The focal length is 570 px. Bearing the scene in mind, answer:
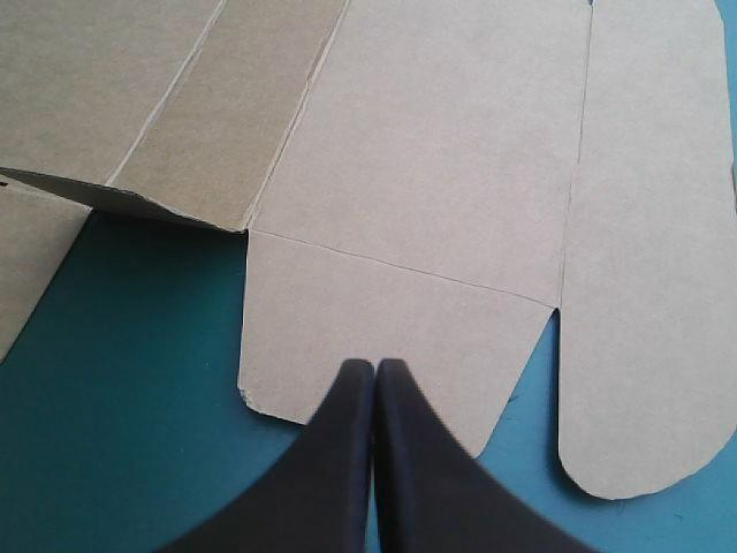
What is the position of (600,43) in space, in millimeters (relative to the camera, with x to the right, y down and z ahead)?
(167, -148, 410)

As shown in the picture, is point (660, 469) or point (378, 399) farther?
point (660, 469)

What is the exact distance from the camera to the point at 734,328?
0.302m

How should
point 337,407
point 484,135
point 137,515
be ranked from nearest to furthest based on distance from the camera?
point 337,407
point 137,515
point 484,135

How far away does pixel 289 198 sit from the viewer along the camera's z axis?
1.107 feet

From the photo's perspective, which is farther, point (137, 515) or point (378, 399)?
point (137, 515)

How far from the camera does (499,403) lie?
0.282 metres

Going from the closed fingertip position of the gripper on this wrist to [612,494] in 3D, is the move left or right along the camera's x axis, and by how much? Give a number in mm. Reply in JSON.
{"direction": "right", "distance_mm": 111}

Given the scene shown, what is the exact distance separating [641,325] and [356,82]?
232 millimetres

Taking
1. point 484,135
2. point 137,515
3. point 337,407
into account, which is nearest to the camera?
point 337,407

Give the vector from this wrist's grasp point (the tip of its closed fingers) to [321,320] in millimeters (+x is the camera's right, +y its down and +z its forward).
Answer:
(-25, 6, 179)

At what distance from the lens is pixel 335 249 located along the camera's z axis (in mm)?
322

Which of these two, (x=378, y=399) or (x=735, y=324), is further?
(x=735, y=324)

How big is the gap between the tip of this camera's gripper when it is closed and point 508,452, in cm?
17.9

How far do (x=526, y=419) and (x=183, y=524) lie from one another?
0.552 ft

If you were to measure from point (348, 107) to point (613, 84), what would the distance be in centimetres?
18.3

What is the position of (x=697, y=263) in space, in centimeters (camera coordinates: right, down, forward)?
(18.5, 0.8, 32.3)

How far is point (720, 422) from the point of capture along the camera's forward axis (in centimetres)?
27.9

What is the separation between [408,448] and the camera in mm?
84

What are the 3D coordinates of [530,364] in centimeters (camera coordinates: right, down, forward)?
(8.4, 5.9, 29.5)

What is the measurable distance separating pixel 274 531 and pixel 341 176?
0.295 meters

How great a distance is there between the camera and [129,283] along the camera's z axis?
31.7cm

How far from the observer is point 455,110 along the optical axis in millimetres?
376

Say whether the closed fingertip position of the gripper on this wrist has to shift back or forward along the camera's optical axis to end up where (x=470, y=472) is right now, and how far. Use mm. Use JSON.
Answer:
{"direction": "back", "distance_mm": 44}

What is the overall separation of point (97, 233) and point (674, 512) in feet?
1.094

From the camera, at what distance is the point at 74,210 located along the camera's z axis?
1.122 feet
